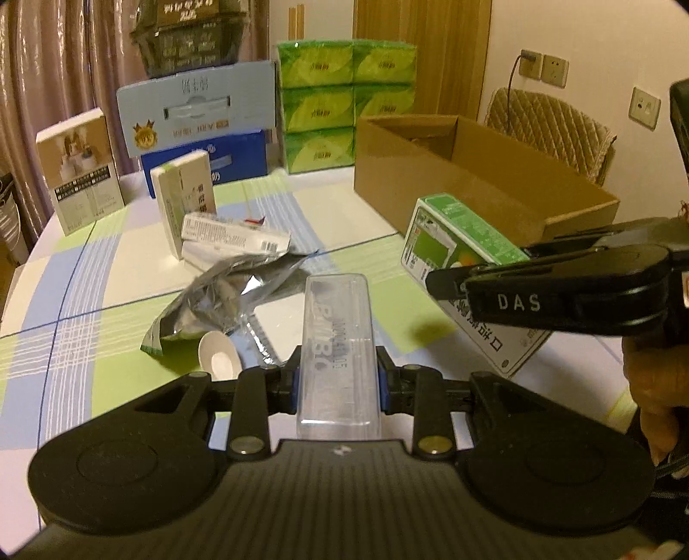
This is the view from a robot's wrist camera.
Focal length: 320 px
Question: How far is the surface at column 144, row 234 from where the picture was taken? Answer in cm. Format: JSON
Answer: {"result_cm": 42.4}

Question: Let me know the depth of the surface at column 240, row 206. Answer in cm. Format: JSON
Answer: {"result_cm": 49.1}

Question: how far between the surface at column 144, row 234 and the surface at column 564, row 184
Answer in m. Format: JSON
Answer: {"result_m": 0.631}

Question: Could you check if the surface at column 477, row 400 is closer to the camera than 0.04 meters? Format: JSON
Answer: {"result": false}

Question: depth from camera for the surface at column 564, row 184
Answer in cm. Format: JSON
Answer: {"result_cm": 36.9}

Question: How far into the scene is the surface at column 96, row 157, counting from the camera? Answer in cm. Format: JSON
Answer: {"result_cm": 40.1}

